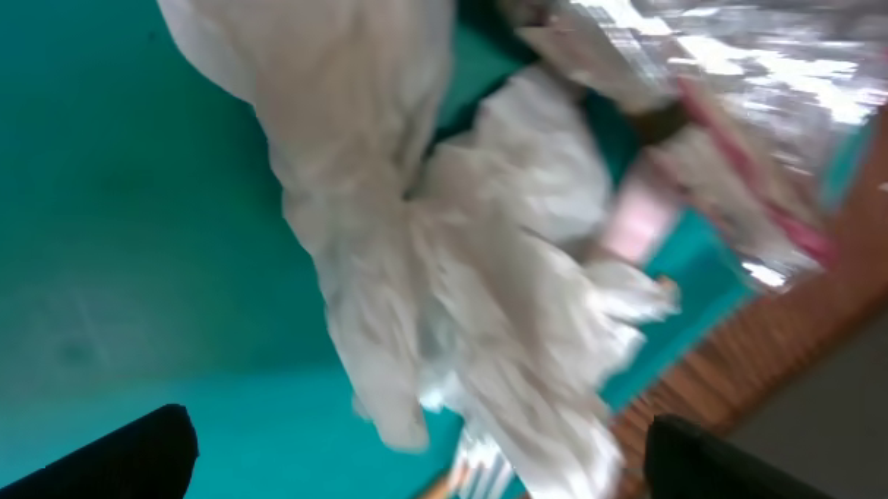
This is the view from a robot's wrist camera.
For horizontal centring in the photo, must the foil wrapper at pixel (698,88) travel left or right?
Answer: left
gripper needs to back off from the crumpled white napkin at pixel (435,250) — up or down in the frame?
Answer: down
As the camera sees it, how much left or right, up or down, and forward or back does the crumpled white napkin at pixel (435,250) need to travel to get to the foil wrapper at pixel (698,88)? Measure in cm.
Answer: right: 5.1, then up: 3.1, then back: 1.4
